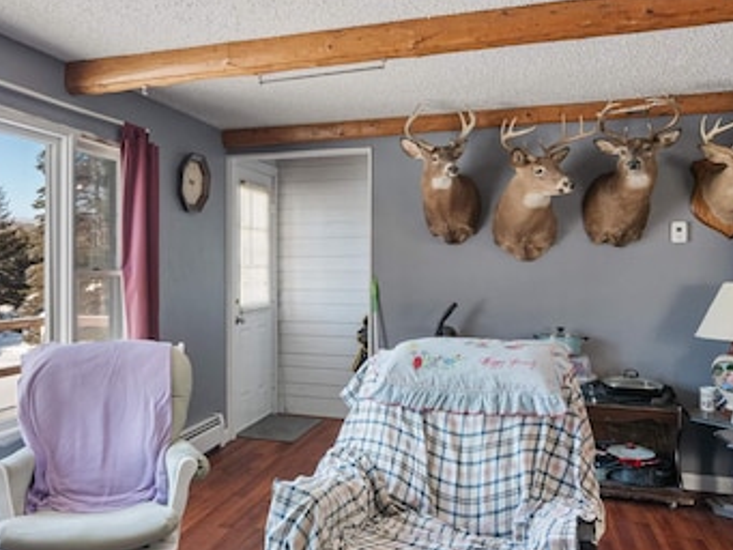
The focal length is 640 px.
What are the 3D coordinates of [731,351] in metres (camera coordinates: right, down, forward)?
(1.99, 0.42, 3.90)

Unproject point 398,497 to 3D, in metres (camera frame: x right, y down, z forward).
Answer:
(0.10, 0.79, 2.33)

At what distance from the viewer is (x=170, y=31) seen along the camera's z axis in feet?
8.81

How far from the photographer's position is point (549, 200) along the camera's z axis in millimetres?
4168

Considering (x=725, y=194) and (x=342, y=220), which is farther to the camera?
(x=342, y=220)

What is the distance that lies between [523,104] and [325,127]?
1324mm

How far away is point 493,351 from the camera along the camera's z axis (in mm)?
2586

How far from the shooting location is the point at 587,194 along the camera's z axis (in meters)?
4.27

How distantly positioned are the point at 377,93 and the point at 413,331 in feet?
5.44

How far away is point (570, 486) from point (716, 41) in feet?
7.10

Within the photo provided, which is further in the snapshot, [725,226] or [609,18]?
[725,226]

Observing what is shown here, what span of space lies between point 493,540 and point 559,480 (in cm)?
31

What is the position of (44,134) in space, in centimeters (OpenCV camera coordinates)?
(-157, -68, 293)

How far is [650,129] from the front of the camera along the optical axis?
417 cm

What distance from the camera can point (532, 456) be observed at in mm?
2317

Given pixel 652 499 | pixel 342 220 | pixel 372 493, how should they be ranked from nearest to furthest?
1. pixel 372 493
2. pixel 652 499
3. pixel 342 220

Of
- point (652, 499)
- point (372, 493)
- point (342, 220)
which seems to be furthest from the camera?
point (342, 220)

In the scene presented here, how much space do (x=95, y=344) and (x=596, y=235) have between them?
3.09 m

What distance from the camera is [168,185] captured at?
3994 mm

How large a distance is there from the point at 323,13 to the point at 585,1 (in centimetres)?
98

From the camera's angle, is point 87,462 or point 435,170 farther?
point 435,170

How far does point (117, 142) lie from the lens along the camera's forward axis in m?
3.42

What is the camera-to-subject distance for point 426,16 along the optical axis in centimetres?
264
